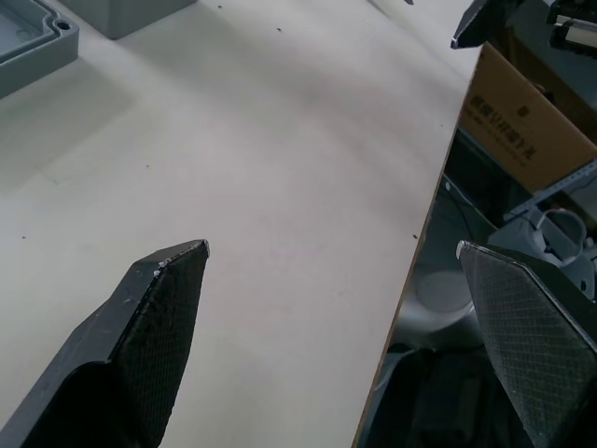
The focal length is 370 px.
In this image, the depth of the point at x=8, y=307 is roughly 101 mm.
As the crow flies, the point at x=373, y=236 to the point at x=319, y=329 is 62 mm.
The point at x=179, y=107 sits 168 mm from the camera.
